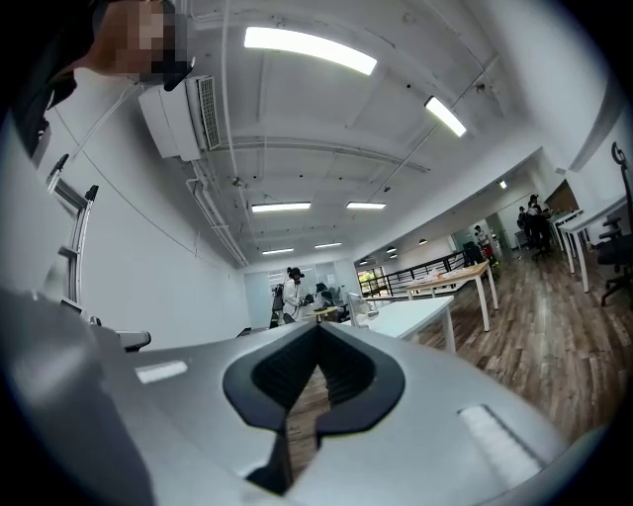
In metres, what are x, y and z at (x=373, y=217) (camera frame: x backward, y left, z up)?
(-6.053, -2.238, 1.347)

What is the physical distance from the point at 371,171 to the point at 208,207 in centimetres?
378.2

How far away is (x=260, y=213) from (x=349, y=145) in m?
3.233

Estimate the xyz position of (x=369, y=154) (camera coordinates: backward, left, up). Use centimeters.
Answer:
(-272.5, -101.9, 199.4)

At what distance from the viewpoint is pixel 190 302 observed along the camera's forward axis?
196.6 cm

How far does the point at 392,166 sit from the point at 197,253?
4.981 meters

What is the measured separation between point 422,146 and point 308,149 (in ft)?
8.779

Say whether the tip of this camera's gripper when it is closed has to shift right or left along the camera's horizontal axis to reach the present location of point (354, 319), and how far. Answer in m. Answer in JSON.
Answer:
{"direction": "right", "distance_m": 0.197}

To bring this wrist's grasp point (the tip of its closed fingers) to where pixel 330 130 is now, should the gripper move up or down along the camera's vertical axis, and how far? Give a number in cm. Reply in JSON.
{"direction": "up", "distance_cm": 206.0}

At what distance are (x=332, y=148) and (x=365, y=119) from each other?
786mm

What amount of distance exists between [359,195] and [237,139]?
12.226 ft

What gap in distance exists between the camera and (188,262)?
7.116ft

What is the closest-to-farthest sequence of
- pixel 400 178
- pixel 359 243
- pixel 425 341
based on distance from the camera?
pixel 425 341 → pixel 400 178 → pixel 359 243

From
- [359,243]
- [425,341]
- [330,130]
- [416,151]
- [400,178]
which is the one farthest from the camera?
[359,243]

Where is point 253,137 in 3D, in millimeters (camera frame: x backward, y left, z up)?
(-1844, 1029, 1714)

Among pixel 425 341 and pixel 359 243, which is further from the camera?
pixel 359 243

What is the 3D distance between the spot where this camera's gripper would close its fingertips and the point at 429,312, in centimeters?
93.8

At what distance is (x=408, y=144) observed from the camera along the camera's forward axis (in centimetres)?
254.0

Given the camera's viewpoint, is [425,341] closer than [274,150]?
Yes

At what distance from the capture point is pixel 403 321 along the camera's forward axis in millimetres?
759

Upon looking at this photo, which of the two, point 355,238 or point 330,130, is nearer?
point 330,130

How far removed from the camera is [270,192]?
3.544 metres

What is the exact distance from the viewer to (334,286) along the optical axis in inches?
245.54

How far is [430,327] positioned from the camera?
1.939 meters

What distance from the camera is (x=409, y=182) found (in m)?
3.989

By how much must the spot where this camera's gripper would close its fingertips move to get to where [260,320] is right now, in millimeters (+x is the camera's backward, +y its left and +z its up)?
(-5385, 2458, -2870)

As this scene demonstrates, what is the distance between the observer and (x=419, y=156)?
9.519 ft
